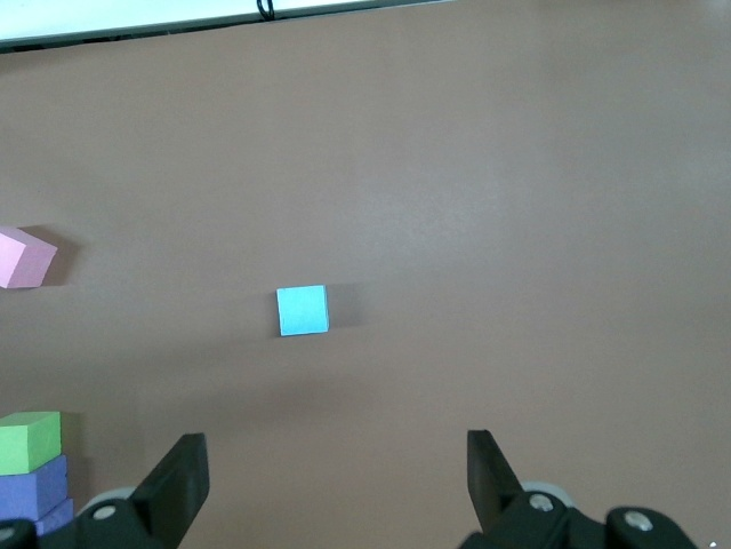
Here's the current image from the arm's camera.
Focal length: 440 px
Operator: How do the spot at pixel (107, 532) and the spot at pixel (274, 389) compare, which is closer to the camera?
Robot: spot at pixel (107, 532)
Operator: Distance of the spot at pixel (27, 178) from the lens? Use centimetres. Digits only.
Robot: 60.0
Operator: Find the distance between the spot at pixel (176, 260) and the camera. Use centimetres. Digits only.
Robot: 60.7
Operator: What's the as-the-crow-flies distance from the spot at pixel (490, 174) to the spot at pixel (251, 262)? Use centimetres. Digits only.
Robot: 35.4
